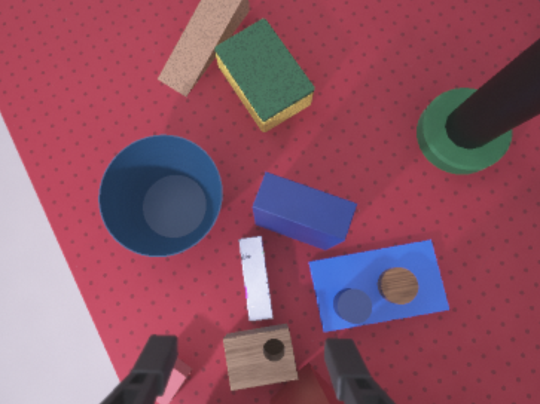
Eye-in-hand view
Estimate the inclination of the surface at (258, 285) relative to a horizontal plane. 0°
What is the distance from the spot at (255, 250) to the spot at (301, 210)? 3.6 inches
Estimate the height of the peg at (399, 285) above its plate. 0.5 inches
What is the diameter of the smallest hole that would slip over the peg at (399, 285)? 1.4 inches
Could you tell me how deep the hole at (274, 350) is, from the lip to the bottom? 1.2 inches
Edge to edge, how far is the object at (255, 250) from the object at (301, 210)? 0.4 inches
